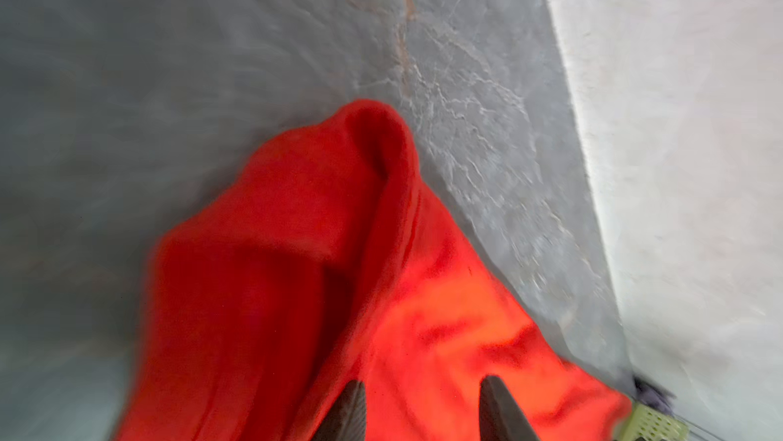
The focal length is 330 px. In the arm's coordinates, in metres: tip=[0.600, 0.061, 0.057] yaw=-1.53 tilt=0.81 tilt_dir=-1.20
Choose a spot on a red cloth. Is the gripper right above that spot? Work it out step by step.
Red cloth: at (370, 308)
Going straight down, the gripper lands at: (358, 356)
Error right in the picture ≈ 0.000 m
Error up in the picture ≈ 0.020 m
Picture right, in the arm's axes = (cos(yaw), sin(yaw)) = (cos(-1.53), sin(-1.53)) = (0.041, -0.999)
Picture up, in the arm's axes = (-sin(yaw), cos(yaw)) = (0.999, 0.041)
Move = error right · picture right + error up · picture up = 0.000 · (0.041, -0.999) + 0.020 · (0.999, 0.041) = (0.020, 0.001) m
New position = tip + move = (0.600, 0.061) + (0.020, 0.001) = (0.620, 0.062) m
Distance to move = √(0.020² + 0.001²) = 0.02002 m
Lined up (within 0.02 m)? 0.02002 ≥ 0.02, so no
